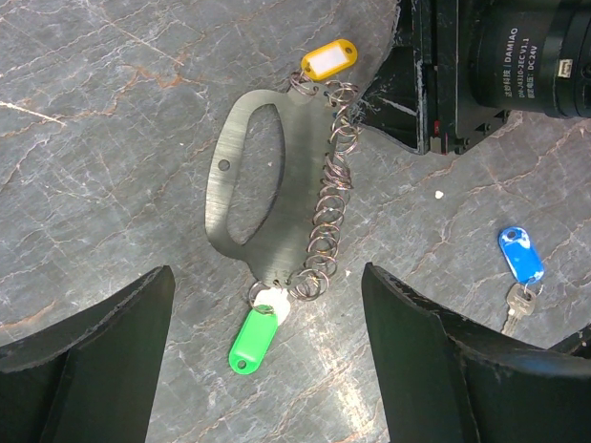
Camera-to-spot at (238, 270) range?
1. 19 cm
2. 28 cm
2
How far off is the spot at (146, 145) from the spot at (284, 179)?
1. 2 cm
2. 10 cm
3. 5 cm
2
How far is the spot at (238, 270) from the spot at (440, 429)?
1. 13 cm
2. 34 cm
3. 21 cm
3
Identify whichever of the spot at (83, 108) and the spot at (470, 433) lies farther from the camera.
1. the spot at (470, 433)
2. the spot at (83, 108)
2
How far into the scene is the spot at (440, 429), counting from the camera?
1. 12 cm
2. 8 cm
2
